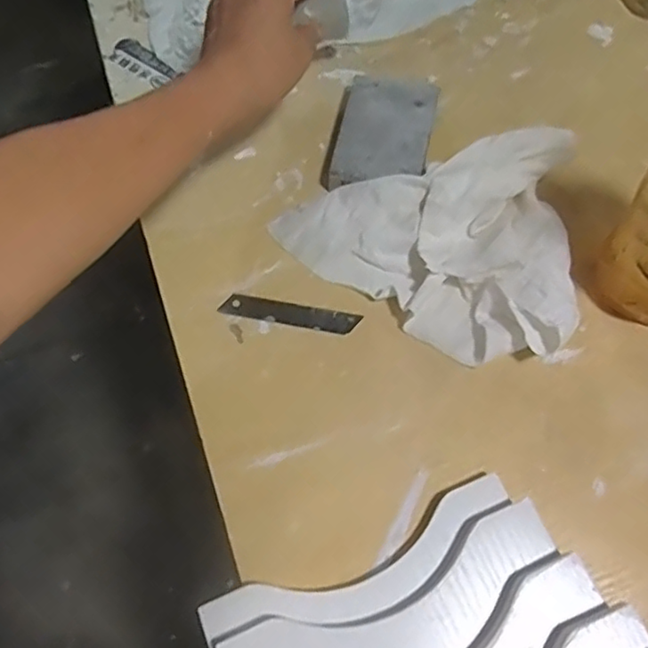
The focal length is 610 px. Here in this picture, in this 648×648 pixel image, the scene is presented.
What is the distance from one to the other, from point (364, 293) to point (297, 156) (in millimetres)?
135

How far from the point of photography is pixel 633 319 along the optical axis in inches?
16.44

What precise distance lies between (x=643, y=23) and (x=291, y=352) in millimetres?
428

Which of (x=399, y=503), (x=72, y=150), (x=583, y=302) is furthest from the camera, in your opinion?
(x=583, y=302)

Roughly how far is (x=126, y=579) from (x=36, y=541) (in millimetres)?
221

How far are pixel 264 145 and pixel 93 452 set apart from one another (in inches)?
42.56

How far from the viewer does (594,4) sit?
0.545m

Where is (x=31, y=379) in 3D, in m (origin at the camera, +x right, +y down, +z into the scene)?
(-0.687, 0.131, 1.438)

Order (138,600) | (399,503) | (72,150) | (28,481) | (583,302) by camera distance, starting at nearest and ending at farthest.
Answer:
(72,150) < (399,503) < (583,302) < (138,600) < (28,481)

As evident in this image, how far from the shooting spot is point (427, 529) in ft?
1.197

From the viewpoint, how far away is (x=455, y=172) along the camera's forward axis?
421mm

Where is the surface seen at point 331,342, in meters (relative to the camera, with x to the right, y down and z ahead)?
(0.005, 0.013, 0.431)

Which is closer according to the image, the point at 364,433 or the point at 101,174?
the point at 101,174

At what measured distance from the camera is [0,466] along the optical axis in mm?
1379

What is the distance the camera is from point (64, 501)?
133.6 centimetres

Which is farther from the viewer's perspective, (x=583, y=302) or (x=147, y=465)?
(x=147, y=465)

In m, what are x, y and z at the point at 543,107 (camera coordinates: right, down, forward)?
(0.182, -0.179, 0.507)

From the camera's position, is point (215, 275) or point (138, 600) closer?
point (215, 275)

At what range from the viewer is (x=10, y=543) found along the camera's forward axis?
4.284 ft

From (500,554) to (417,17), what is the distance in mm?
458

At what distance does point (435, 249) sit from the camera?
42.9cm

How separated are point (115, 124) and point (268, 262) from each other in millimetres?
160

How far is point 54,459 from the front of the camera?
1376 millimetres
